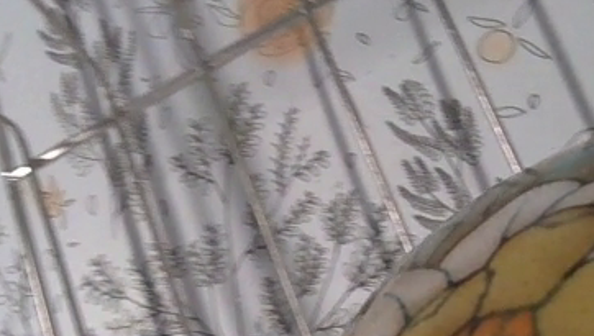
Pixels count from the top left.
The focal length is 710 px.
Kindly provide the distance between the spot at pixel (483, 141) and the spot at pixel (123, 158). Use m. 0.113 metres
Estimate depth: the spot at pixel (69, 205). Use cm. 23.3 centimetres
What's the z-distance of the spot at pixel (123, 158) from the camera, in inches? 9.0 inches
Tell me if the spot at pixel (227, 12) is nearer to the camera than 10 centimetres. No
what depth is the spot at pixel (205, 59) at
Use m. 0.227 metres
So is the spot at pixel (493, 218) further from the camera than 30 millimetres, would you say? Yes
